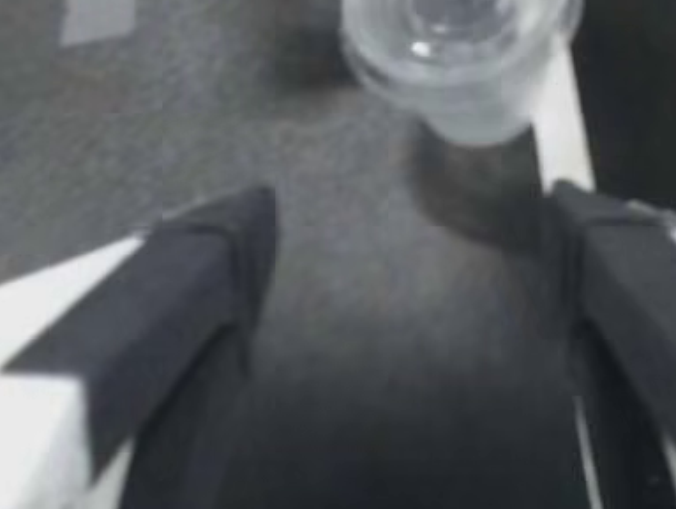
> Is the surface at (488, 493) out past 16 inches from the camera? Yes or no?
no
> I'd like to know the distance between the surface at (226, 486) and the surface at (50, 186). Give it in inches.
3.4 inches
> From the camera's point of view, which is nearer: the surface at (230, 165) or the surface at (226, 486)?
the surface at (226, 486)
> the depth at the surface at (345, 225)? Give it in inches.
8.9 inches
